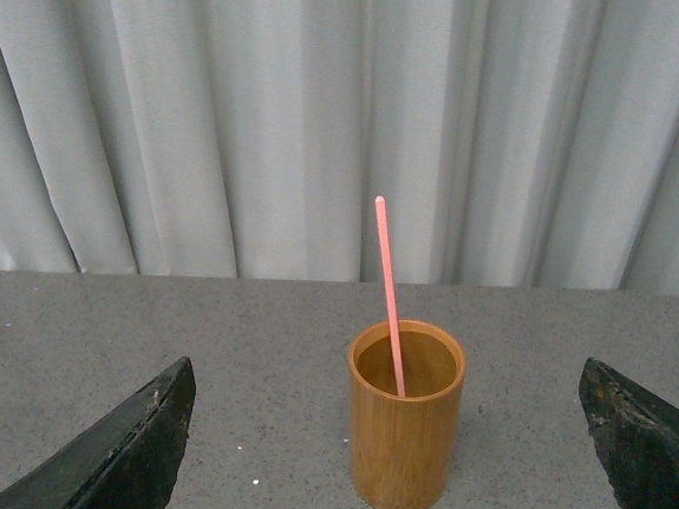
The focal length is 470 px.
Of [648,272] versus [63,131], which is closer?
[63,131]

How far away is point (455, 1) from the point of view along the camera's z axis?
473mm

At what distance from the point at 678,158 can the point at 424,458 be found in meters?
0.502

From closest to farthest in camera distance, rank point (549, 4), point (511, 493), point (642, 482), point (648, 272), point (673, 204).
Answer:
point (642, 482), point (511, 493), point (549, 4), point (673, 204), point (648, 272)

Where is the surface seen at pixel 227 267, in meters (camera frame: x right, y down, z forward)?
(-0.155, 0.018, 0.649)

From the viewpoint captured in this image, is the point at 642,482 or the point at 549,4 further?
the point at 549,4

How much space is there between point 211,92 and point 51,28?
170 mm

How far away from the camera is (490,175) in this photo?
0.603 meters

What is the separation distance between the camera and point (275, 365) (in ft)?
1.639

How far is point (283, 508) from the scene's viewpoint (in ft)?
1.189

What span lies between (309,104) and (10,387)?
43.3cm

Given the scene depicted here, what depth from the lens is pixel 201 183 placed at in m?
0.577

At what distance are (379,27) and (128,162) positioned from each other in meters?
0.345

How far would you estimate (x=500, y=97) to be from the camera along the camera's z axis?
559 mm

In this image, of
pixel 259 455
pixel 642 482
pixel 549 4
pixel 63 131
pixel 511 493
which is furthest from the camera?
pixel 63 131

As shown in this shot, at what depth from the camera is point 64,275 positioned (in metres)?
0.656

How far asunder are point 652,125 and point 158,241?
62.0 centimetres

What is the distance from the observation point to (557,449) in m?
0.408

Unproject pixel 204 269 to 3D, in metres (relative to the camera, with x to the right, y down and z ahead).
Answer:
(-0.186, 0.021, 0.649)

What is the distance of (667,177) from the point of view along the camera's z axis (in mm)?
580

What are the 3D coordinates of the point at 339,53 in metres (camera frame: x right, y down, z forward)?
(0.000, -0.214, 0.503)

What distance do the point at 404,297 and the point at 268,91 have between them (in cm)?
30.1
